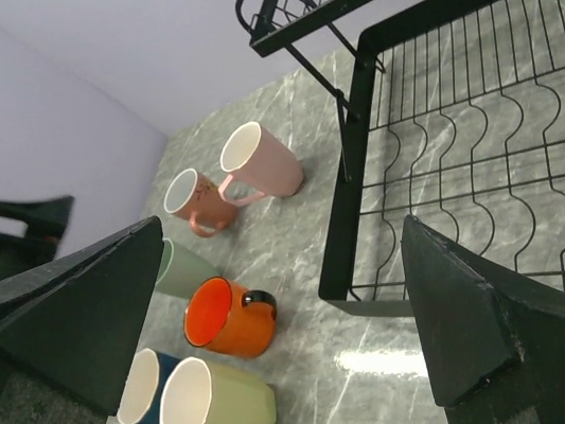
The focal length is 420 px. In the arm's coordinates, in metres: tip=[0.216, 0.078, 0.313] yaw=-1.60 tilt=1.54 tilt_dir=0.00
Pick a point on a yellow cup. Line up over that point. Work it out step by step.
Yellow cup: at (217, 402)
Going straight down, the gripper lands at: (540, 376)
Offset right in the picture ≈ -0.270 m
Offset up in the picture ≈ -0.006 m
Picture right, in the arm's axes = (cos(yaw), sin(yaw)) = (cos(-1.60), sin(-1.60)) = (-0.029, -1.000)
Picture up, in the arm's axes = (-sin(yaw), cos(yaw)) = (1.000, -0.029)
Move = offset right × picture right + offset up × picture up = -0.270 × (-0.029, -1.000) + (-0.006) × (1.000, -0.029) = (0.002, 0.270) m
New position = tip + move = (0.216, 0.078) + (0.002, 0.270) = (0.218, 0.348) m
Length of the move = √(0.002² + 0.270²) = 0.270 m
Lined up already (within 0.02 m)? 0.270 ≥ 0.02, so no
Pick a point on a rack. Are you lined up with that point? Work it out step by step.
Rack: at (466, 136)
Going straight down, the gripper lands at: (540, 376)
Offset right in the picture ≈ 0.004 m
Offset up in the picture ≈ 0.261 m
Picture right, in the arm's axes = (cos(yaw), sin(yaw)) = (cos(-1.60), sin(-1.60)) = (-0.029, -1.000)
Picture up, in the arm's axes = (-sin(yaw), cos(yaw)) = (1.000, -0.029)
Move = offset right × picture right + offset up × picture up = 0.004 × (-0.029, -1.000) + 0.261 × (1.000, -0.029) = (0.261, -0.012) m
New position = tip + move = (0.216, 0.078) + (0.261, -0.012) = (0.477, 0.066) m
Length of the move = √(0.261² + (-0.012)²) = 0.261 m
Lined up (within 0.02 m)? 0.261 ≥ 0.02, so no
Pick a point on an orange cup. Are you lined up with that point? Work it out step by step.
Orange cup: at (228, 319)
Going straight down, the gripper lands at: (540, 376)
Offset right in the picture ≈ -0.288 m
Offset up in the picture ≈ 0.085 m
Picture right, in the arm's axes = (cos(yaw), sin(yaw)) = (cos(-1.60), sin(-1.60)) = (-0.029, -1.000)
Picture up, in the arm's axes = (-sin(yaw), cos(yaw)) = (1.000, -0.029)
Move = offset right × picture right + offset up × picture up = -0.288 × (-0.029, -1.000) + 0.085 × (1.000, -0.029) = (0.093, 0.286) m
New position = tip + move = (0.216, 0.078) + (0.093, 0.286) = (0.309, 0.364) m
Length of the move = √(0.093² + 0.286²) = 0.301 m
Lined up (within 0.02 m)? 0.301 ≥ 0.02, so no
